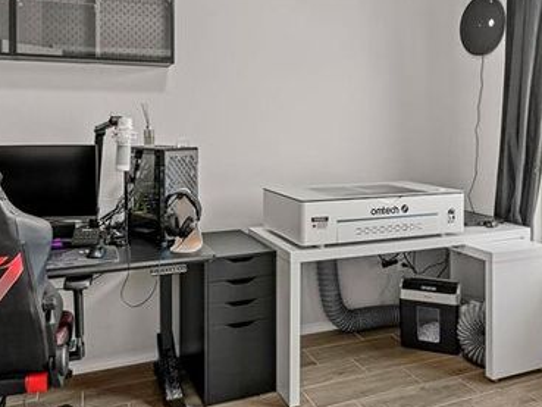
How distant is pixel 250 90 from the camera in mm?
3117

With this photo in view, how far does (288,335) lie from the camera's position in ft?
8.41

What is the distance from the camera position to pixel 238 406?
103 inches

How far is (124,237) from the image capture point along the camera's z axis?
8.73 ft

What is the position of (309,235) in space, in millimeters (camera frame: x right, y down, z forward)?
(183, 131, 2605)

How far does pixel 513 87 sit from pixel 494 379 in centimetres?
154

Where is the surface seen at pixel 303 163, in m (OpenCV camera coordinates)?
(0.20, -0.26, 3.31)

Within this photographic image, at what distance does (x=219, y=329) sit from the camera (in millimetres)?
2602

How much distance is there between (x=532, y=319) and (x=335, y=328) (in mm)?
1151

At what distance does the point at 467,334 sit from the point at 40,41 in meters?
2.61

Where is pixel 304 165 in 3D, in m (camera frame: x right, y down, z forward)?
(0.21, -0.25, 3.31)

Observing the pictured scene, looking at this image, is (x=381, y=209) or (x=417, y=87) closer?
(x=381, y=209)

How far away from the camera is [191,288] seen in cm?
284

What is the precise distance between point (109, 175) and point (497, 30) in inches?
92.6

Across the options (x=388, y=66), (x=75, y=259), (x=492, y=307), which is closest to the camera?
(x=75, y=259)

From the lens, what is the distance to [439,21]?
3539 millimetres

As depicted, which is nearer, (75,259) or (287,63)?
(75,259)

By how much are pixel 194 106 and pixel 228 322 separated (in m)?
1.15

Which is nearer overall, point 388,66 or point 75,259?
point 75,259

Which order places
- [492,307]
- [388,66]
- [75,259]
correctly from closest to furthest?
[75,259], [492,307], [388,66]

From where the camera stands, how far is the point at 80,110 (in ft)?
9.19

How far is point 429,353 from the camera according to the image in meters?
3.17

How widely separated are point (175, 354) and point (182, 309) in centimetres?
23
